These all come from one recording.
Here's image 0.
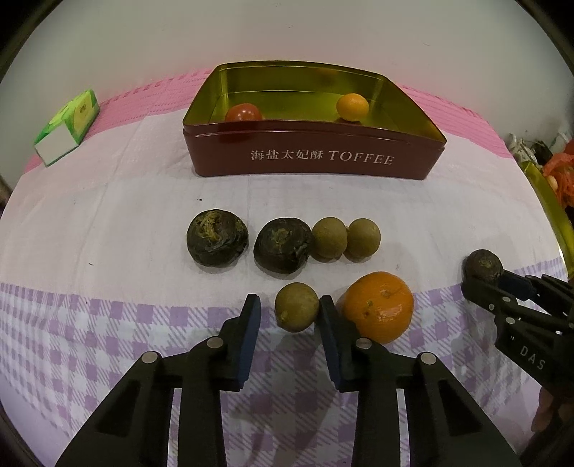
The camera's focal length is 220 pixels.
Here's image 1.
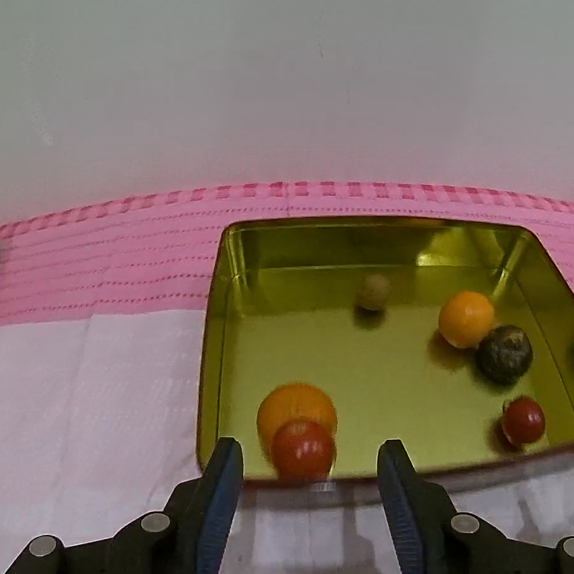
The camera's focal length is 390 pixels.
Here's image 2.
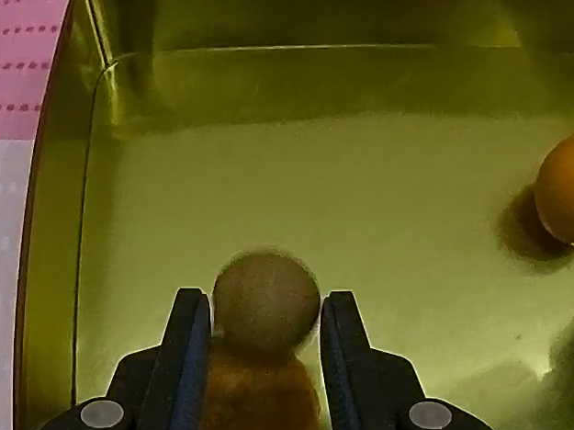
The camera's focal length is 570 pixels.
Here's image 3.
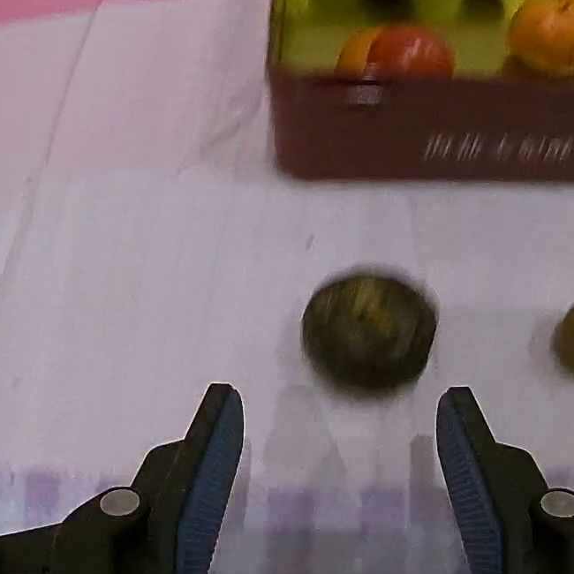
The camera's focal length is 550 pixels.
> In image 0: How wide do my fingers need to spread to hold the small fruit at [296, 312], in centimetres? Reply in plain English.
roughly 2.3 centimetres
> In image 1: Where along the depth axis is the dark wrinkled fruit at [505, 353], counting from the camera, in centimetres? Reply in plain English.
Maybe 22.4 centimetres.
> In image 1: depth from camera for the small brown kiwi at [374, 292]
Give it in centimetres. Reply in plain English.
The small brown kiwi at [374, 292] sits about 26.0 centimetres away.
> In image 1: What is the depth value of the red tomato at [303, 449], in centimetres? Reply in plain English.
It's about 15.8 centimetres away.
